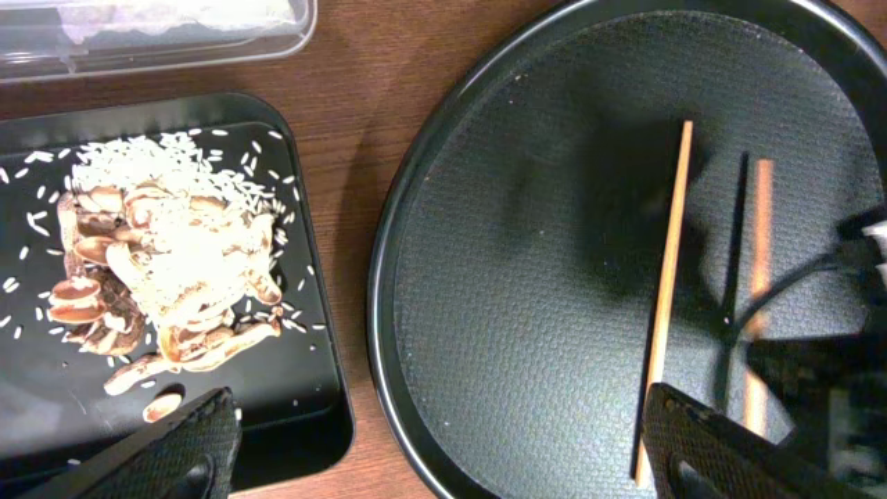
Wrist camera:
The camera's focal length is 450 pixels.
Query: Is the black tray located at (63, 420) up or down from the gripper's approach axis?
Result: Down.
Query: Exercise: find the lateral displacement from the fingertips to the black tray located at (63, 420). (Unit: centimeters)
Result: Left 20.3 centimeters.
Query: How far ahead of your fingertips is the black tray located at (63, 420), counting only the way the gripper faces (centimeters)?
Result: 10.2 centimeters.
